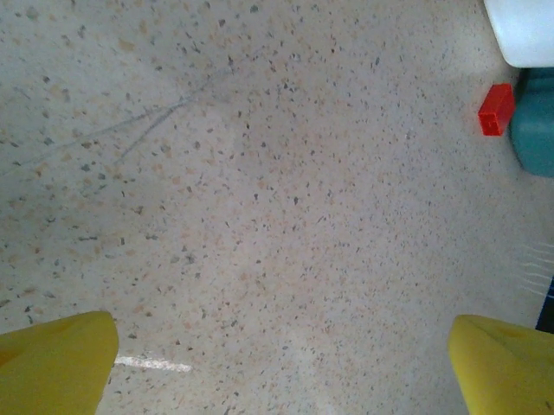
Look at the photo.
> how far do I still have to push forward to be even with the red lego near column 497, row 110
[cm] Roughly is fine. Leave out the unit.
25
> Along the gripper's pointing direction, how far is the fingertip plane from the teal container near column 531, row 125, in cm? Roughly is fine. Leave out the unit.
28
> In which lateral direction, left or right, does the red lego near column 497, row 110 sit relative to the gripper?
right
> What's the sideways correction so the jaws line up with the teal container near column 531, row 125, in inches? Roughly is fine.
right by 10
